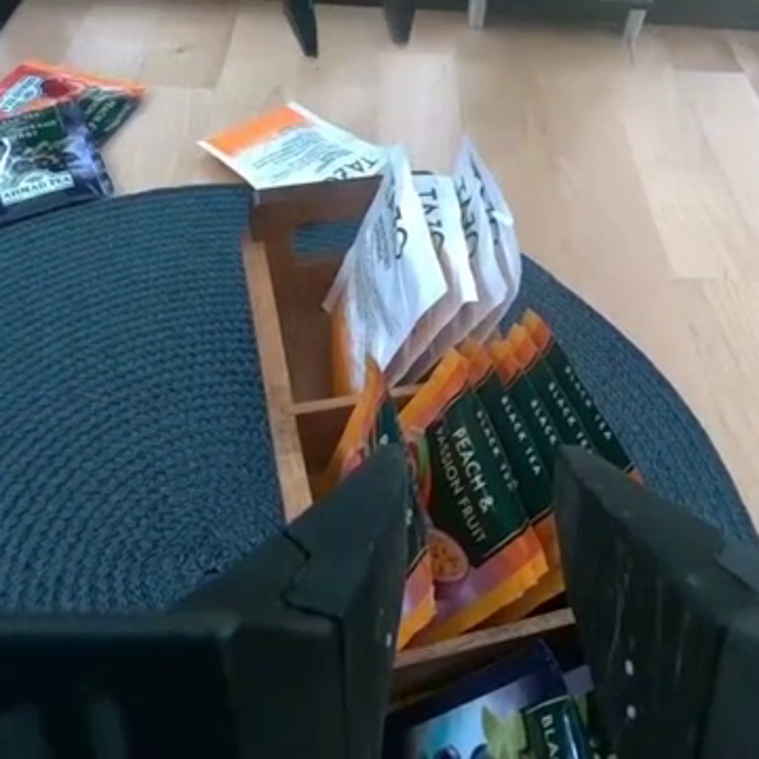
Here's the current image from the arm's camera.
Prompt: I want to know the distance between the gripper fingertips and the tray seen at column 323, row 380. Roughly is fine. Use a full sentence.
Response: The Euclidean distance from the gripper fingertips to the tray seen at column 323, row 380 is 14 centimetres.

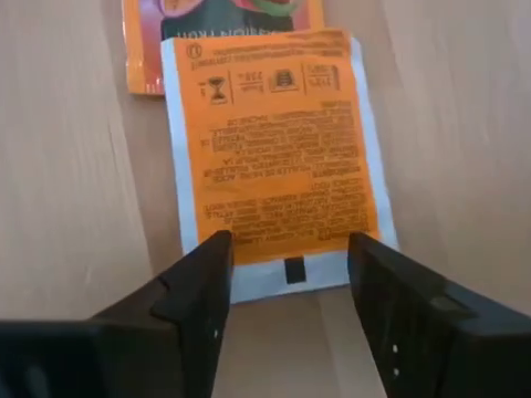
Prompt: I want to know the distance between the gripper fingertips and the red-orange sachet seen at column 221, row 23. Roughly is fine. Use a full sentence.
Response: The Euclidean distance from the gripper fingertips to the red-orange sachet seen at column 221, row 23 is 8 centimetres.

